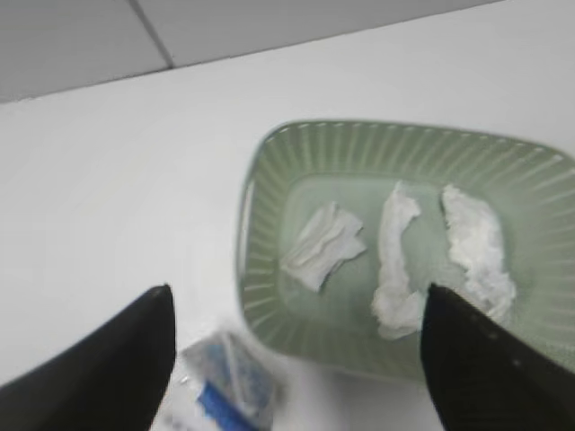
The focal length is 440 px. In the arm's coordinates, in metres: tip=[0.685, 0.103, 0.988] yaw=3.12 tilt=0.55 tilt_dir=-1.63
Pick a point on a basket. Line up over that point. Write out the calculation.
Basket: at (270, 233)
Spot straight below the gripper: (286, 299)
Gap right in the image ≈ -0.013 m
Gap up in the image ≈ 0.049 m
Image right, in the arm's axes = (cos(yaw), sin(yaw)) = (cos(3.12), sin(3.12)) = (-1.000, 0.022)
Image up, in the arm's axes = (-sin(yaw), cos(yaw)) = (-0.022, -1.000)
Move = gap right × image right + gap up × image up = -0.013 × (-1.000, 0.022) + 0.049 × (-0.022, -1.000) = (0.012, -0.049) m
New position = tip + move = (0.685, 0.103) + (0.012, -0.049) = (0.697, 0.054) m
Distance to move = √(0.012² + (-0.049)²) = 0.050 m
Already lined up (within 0.02 m)? 0.050 ≥ 0.02, so no
